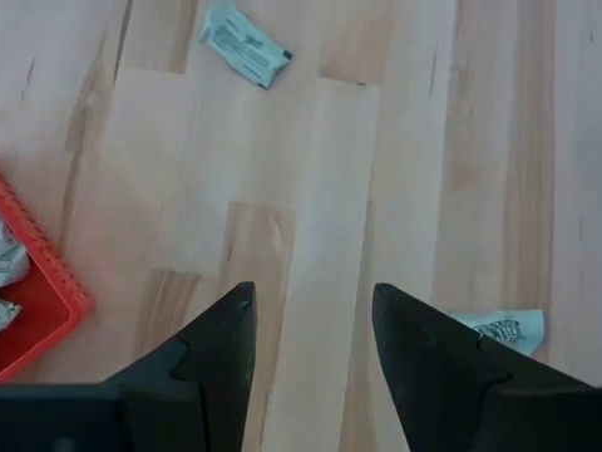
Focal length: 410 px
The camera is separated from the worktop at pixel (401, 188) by 26.7 centimetres.
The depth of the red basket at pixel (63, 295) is 18.7 centimetres.
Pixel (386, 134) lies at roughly 27.2 centimetres from the camera.
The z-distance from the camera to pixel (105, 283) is 24.2 centimetres.
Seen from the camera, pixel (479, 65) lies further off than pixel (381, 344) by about 18.6 centimetres.
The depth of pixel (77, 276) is 24.0 centimetres.
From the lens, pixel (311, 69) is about 27.4 centimetres away.
